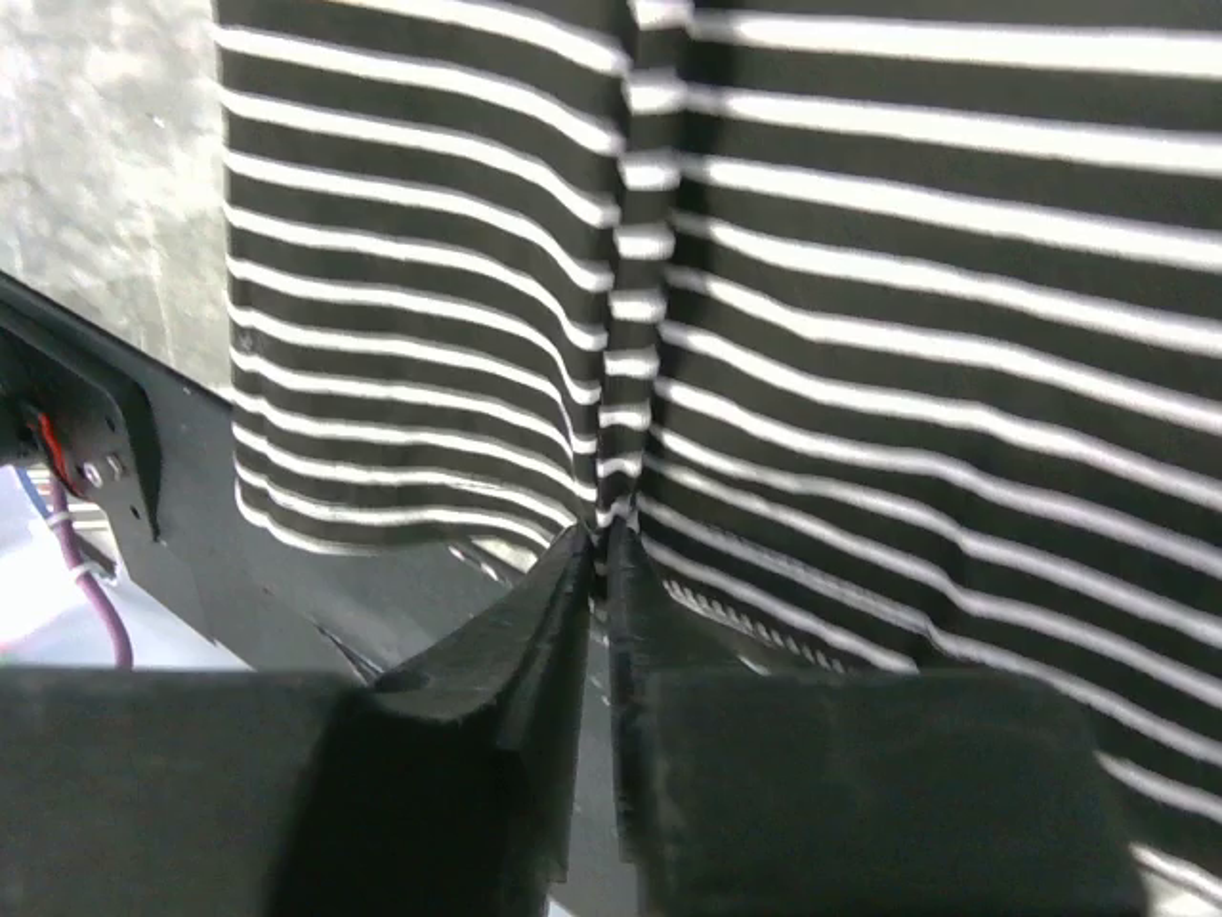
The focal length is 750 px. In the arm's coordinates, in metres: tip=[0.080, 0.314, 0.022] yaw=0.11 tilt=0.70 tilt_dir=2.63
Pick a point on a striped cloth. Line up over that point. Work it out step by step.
Striped cloth: pixel (833, 291)
Going straight down, the gripper lands at: (612, 537)
Gap right in the image ~ 0.038 m
Gap up in the image ~ 0.056 m
Image right, in the arm's axes = (cos(yaw), sin(yaw)) = (cos(0.11), sin(0.11)) = (0.994, 0.110)
Image up, in the arm's axes = (-sin(yaw), cos(yaw)) = (-0.110, 0.994)
Move = gap right * image right + gap up * image up = 0.038 * (0.994, 0.110) + 0.056 * (-0.110, 0.994) = (0.032, 0.060) m
New position = tip + move = (0.080, 0.314) + (0.032, 0.060) = (0.112, 0.374) m
Length of the move = sqrt(0.032**2 + 0.060**2) = 0.068 m
Lined up before moving (within 0.02 m)? 0.068 >= 0.02, so no
